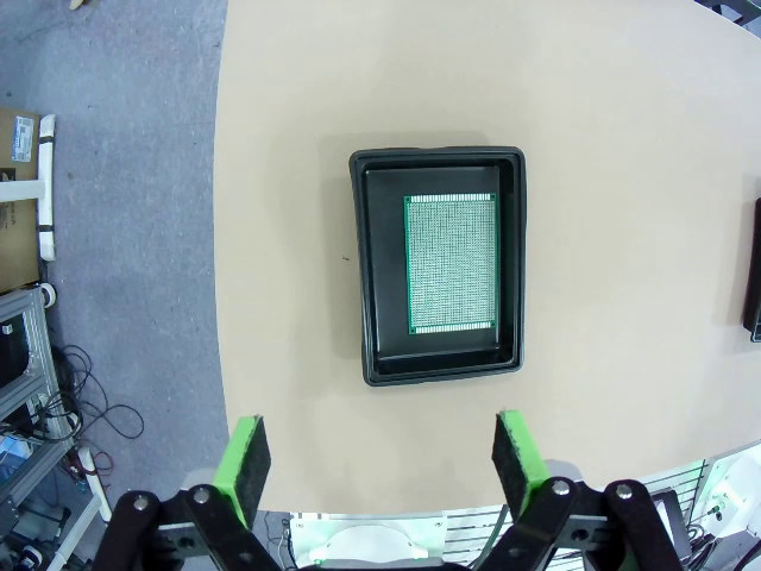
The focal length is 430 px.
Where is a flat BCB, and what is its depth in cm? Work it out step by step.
Location: (451, 263)
Edge pixels: (449, 195), (455, 331)
Apparent size = sqrt((455 - 449)^2 + (331 - 195)^2) = 136 px
Actual size: about 11.9 cm
Depth = focal length * actual size / apparent size = 430 * 11.9 / 136 = 37.6 cm
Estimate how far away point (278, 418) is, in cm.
38.4
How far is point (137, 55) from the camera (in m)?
1.00
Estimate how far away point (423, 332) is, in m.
0.37
